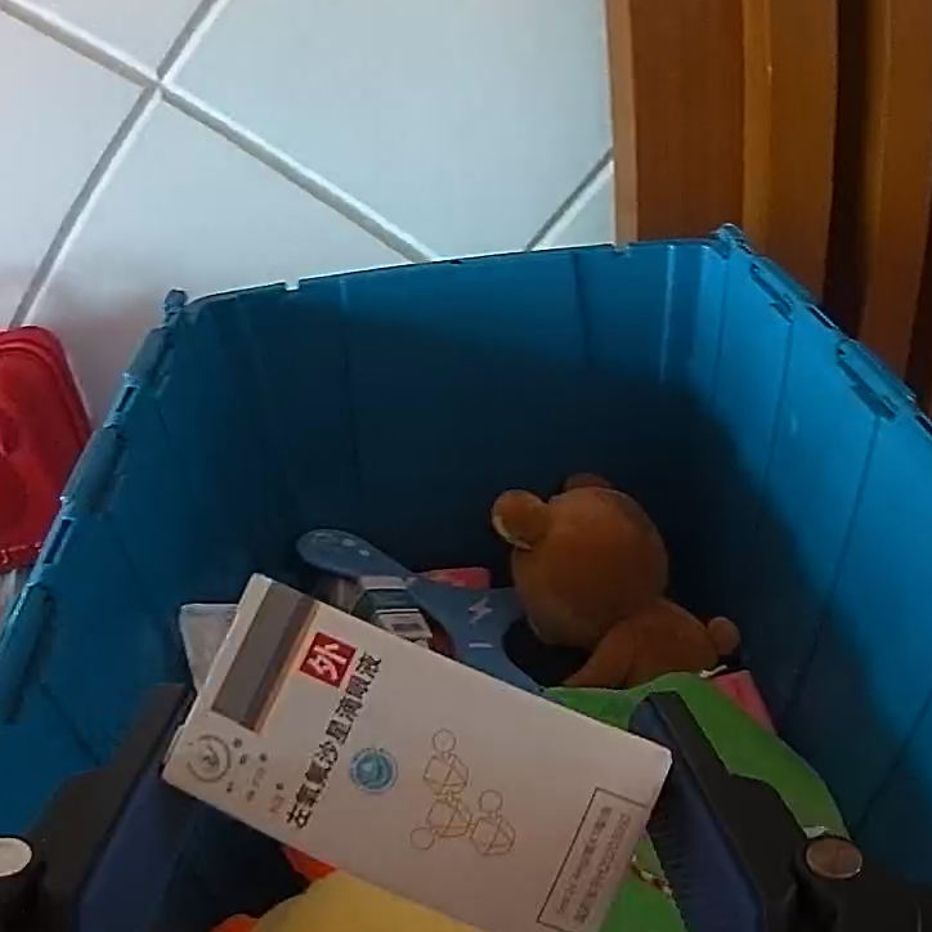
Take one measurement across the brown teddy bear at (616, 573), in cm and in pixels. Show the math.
Actual span ≈ 11.0 cm
Edges: (537, 635), (661, 538)
Span in the image = √((661 − 537)² + (635 − 538)²) = 157 px
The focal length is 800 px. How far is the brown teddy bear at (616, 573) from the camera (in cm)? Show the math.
Distance from the camera = focal length × actual span / span in the image = 800 × 11.0 / 157 = 56.1 cm
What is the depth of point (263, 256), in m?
0.798
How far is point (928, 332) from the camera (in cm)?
80.6
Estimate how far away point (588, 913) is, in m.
0.087
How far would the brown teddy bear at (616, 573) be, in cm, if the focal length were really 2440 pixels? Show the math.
Distance from the camera = focal length × actual span / span in the image = 2440 × 11.0 / 157 = 171.0 cm
